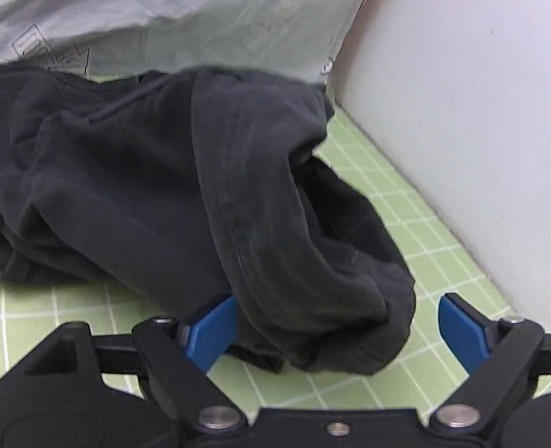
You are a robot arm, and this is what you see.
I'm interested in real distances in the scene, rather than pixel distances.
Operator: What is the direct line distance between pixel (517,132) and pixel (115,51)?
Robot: 47.5 cm
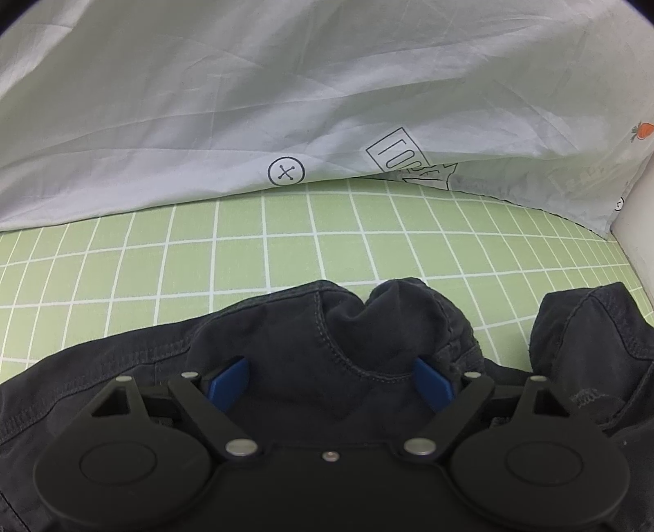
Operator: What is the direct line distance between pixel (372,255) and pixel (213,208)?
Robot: 13.3 cm
